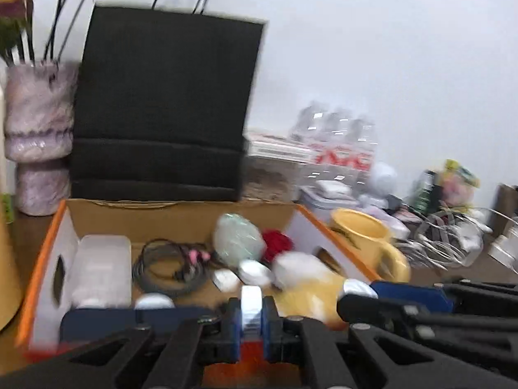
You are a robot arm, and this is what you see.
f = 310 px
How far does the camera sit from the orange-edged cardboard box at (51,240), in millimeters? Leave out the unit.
244
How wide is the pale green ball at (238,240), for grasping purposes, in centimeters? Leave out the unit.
6.8
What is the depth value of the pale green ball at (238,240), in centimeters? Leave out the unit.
36.9
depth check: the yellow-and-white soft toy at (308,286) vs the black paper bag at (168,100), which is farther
black paper bag
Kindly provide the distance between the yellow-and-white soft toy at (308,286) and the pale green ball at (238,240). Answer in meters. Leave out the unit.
0.110
